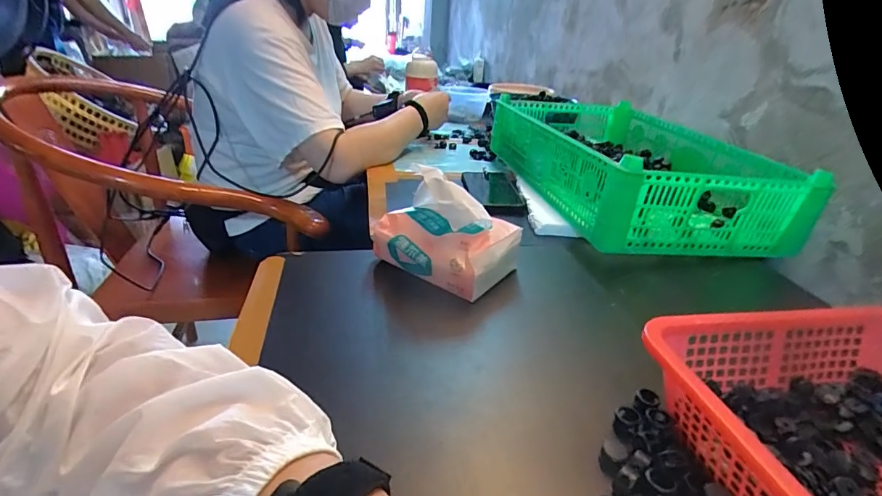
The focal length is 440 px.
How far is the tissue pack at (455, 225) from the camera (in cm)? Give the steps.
Opposite edges: (387, 212), (493, 287)
Physical span ≈ 13.7 cm
Span in pixels = sqrt((493 - 387)^2 + (287 - 212)^2) = 130 px
Depth = focal length * physical span / span in pixels = 440 * 13.7 / 130 = 46.4 cm
